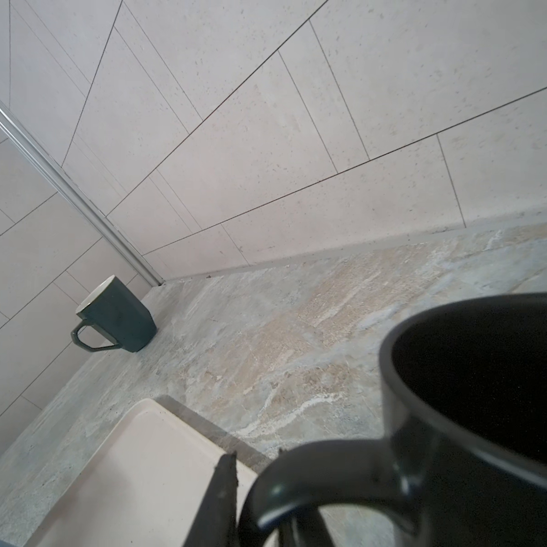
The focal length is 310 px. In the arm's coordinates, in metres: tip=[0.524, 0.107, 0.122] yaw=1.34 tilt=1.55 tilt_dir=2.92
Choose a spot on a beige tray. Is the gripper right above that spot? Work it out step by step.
Beige tray: at (131, 502)
Going straight down, the gripper lands: below the image
Gap right in the image ≈ -0.196 m
Gap up in the image ≈ 0.102 m
Image right, in the arm's axes = (cos(yaw), sin(yaw)) = (cos(1.34), sin(1.34)) = (0.229, 0.973)
Image up, in the arm's axes = (-sin(yaw), cos(yaw)) = (-0.973, 0.229)
Move = gap right × image right + gap up × image up = -0.196 × (0.229, 0.973) + 0.102 × (-0.973, 0.229) = (-0.144, -0.167) m
New position = tip + move = (0.524, 0.107) + (-0.144, -0.167) = (0.380, -0.060) m
Distance to move = √((-0.144)² + (-0.167)²) = 0.221 m
Lined up (within 0.02 m)? 0.221 ≥ 0.02, so no
